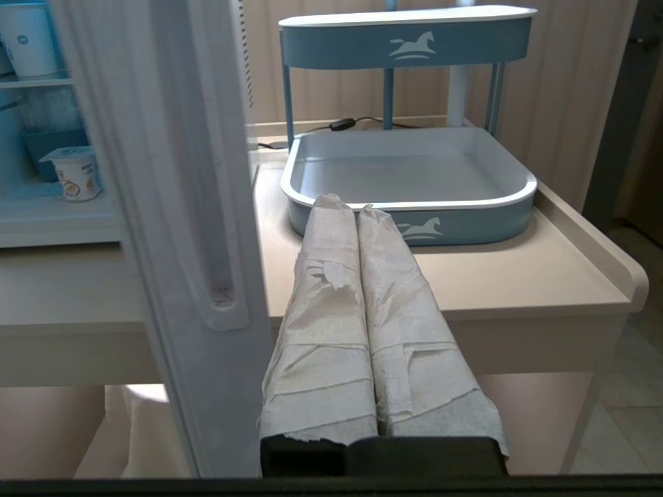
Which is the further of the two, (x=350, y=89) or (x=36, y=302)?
(x=350, y=89)

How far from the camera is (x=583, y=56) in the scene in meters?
0.988

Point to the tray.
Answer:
(411, 200)

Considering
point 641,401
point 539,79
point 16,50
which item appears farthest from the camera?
point 641,401

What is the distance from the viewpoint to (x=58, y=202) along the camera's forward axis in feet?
1.942

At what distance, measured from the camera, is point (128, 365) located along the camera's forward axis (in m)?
0.494

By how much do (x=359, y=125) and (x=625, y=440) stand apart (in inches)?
48.21

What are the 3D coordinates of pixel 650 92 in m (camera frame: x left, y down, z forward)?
(-1.460, -0.717, 2.092)

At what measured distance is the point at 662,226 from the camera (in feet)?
7.265

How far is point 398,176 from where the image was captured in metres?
0.772

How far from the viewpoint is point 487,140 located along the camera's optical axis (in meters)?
0.789

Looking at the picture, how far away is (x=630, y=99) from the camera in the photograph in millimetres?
2052

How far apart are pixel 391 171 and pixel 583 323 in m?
0.408

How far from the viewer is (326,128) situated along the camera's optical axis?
1.005 metres

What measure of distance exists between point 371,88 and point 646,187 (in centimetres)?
197.7

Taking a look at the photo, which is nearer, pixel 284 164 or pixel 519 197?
pixel 519 197

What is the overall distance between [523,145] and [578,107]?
13.8 centimetres

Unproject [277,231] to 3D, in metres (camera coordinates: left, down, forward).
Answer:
(0.073, -0.023, 0.612)
